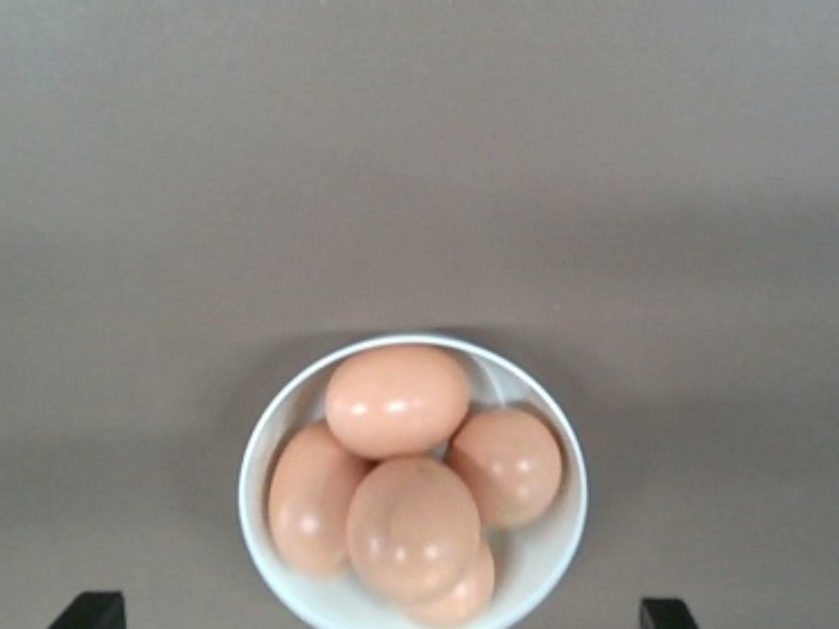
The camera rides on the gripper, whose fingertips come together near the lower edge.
[request] How far do the fingertips need to slide left or right to match up with the eggs at column 411, row 519?
[reply] Right: 1 mm.
[request] Along the approach direction, how far must the gripper still advance to reach the eggs at column 411, row 519?
[reply] Approximately 98 mm.
